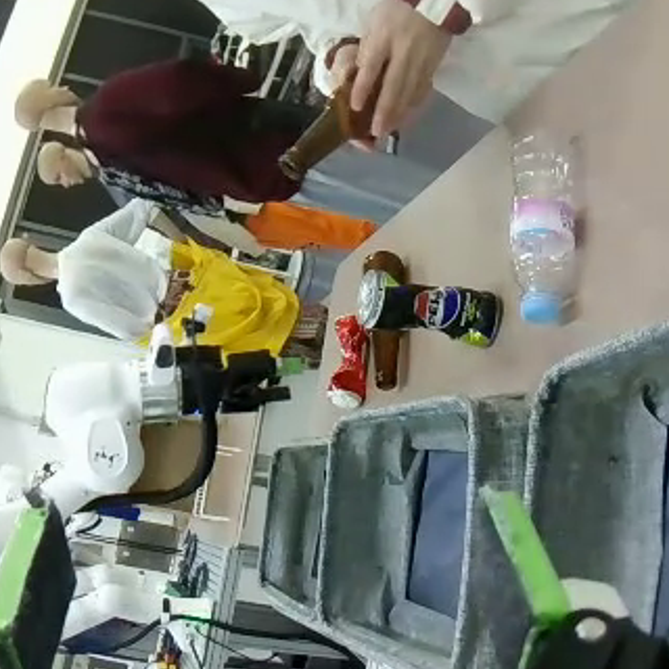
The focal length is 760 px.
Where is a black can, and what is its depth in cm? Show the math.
Location: (460, 312)
Endpoints: (360, 298), (501, 321)
Size in the image = sqrt((501 - 360)^2 + (321 - 298)^2) = 143 px
Actual size: about 13.7 cm
Depth = focal length * actual size / size in the image = 760 * 13.7 / 143 = 72.8 cm
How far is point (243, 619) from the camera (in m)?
2.41
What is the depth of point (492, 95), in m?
0.76
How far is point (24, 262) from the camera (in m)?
2.60
